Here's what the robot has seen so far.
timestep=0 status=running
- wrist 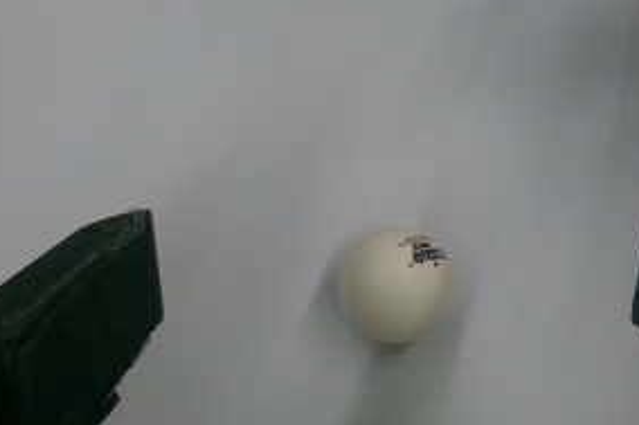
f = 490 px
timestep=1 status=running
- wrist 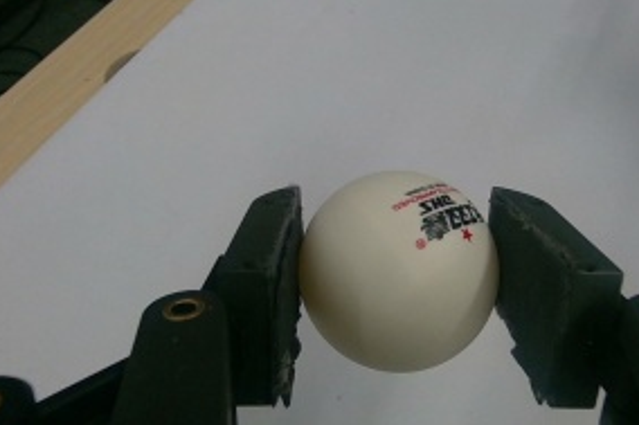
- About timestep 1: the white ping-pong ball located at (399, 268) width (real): 0.033 m
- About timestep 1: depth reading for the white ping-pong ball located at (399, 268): 0.072 m
